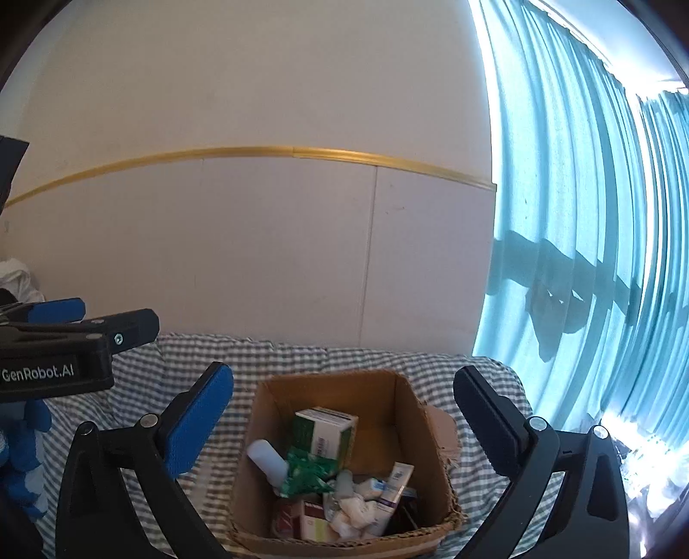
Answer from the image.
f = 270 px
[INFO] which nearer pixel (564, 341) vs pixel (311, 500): pixel (311, 500)
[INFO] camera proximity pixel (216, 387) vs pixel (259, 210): pixel (216, 387)
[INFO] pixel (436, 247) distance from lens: 0.59 metres
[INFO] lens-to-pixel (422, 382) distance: 0.48 metres
